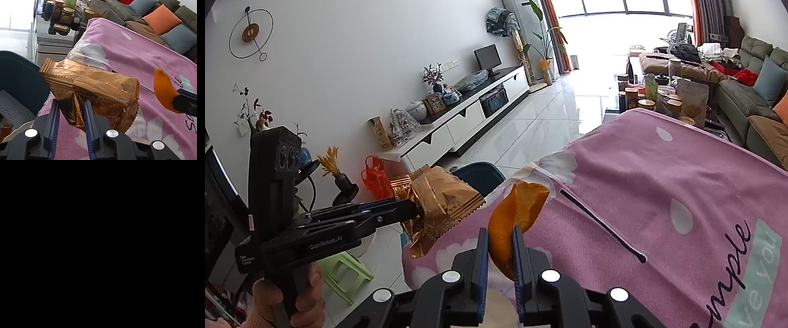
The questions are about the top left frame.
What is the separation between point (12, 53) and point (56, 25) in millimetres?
764

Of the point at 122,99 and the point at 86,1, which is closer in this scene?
the point at 122,99

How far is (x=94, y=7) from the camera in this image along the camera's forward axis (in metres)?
1.044

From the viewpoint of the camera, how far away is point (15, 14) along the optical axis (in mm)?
1684

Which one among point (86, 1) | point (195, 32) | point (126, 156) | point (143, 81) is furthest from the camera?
point (195, 32)

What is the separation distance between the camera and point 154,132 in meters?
0.205

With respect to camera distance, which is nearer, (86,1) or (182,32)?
(86,1)

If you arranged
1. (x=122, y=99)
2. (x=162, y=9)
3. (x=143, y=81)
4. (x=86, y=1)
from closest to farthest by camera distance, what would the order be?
(x=122, y=99), (x=143, y=81), (x=86, y=1), (x=162, y=9)

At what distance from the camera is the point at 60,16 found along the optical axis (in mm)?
1009

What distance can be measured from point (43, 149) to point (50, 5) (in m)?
1.214

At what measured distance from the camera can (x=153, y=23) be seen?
1837 mm

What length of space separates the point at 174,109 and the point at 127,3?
98.19 inches

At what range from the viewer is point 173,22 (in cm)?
166.7

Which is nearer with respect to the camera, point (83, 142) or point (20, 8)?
point (83, 142)

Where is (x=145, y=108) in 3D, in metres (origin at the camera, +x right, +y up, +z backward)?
(0.075, -0.045, -0.232)

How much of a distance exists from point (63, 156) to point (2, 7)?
233.1 cm

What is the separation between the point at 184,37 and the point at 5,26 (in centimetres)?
206.3

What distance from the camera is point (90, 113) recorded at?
0.109 meters

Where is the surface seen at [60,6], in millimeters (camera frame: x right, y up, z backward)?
(-259, 525, -983)

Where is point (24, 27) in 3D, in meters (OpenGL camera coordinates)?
(-0.855, 0.617, -1.556)

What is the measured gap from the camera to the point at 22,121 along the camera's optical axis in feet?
0.988

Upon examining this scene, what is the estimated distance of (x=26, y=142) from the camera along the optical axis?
0.241 feet

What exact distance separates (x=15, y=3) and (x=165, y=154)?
257.8 centimetres
